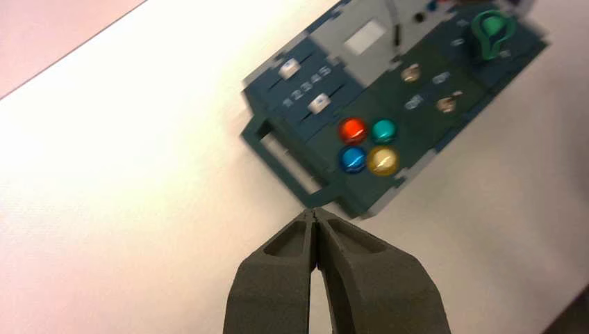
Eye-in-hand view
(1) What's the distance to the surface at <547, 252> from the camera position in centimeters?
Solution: 38.6
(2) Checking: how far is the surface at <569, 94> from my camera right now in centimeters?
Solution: 42.9
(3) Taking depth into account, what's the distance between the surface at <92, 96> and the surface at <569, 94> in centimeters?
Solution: 70.1
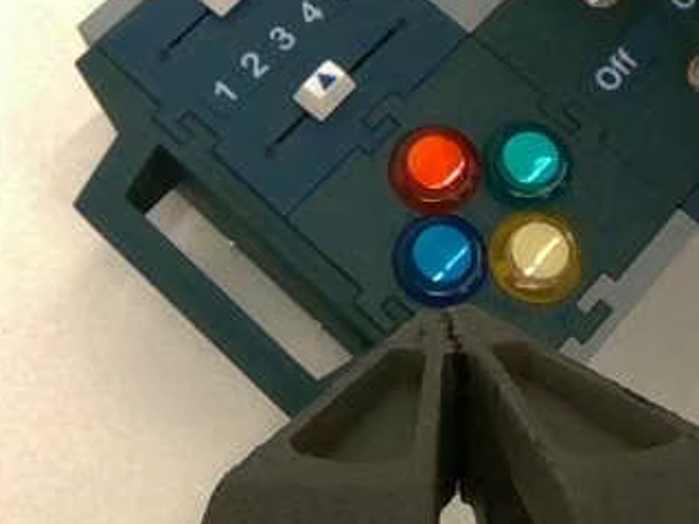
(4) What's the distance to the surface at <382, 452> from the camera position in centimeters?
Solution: 9.1
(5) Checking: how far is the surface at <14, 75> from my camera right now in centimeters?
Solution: 43.1
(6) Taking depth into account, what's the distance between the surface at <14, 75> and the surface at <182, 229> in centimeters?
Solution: 11.6
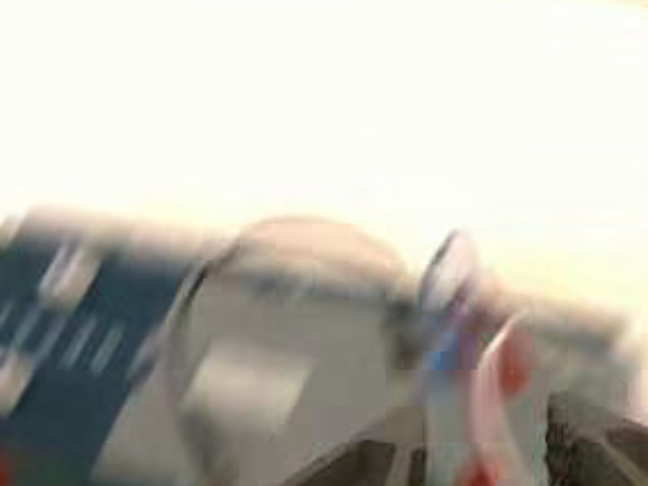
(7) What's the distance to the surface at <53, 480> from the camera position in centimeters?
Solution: 42.4
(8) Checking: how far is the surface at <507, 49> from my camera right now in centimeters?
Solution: 61.1
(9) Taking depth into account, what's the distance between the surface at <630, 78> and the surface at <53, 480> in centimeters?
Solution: 39.4
